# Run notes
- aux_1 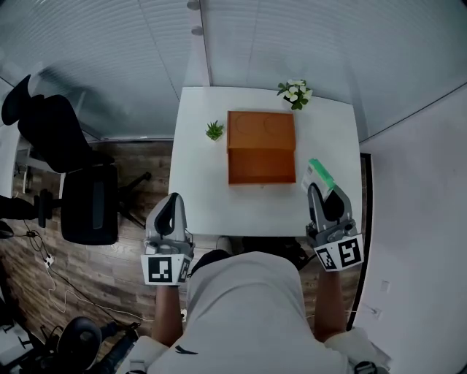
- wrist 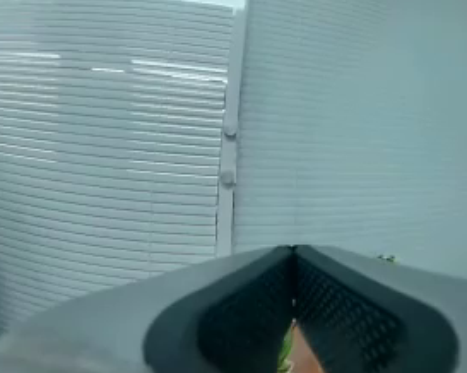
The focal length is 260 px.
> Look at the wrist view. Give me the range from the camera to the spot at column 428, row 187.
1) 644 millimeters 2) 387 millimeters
1) 644 millimeters
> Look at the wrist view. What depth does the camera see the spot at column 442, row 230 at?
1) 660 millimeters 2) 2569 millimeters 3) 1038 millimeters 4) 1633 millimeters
1) 660 millimeters
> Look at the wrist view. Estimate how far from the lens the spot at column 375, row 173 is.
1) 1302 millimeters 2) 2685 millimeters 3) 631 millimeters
3) 631 millimeters
